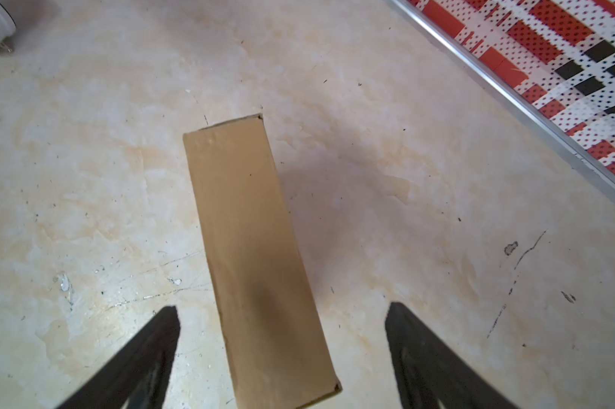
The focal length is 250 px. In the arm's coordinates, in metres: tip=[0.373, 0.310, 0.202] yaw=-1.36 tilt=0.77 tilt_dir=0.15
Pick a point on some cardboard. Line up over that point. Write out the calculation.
Cardboard: pixel (279, 356)
Where the gripper would land: (272, 304)
Error right in the picture ~ 0.003 m
Error up in the picture ~ -0.023 m
Picture right, in the arm's axes = (cos(yaw), sin(yaw)) = (cos(-1.36), sin(-1.36)) = (0.209, -0.978)
Picture up, in the arm's axes = (-sin(yaw), cos(yaw)) = (0.978, 0.209)
Move = error right * picture right + error up * picture up = 0.003 * (0.209, -0.978) + (-0.023) * (0.978, 0.209) = (-0.022, -0.008) m
Target = tip + move = (0.373, 0.310) + (-0.022, -0.008) = (0.351, 0.302) m
Distance to move = sqrt((-0.022)**2 + (-0.008)**2) = 0.023 m
Lined up before the move (within 0.02 m)? 0.023 >= 0.02, so no
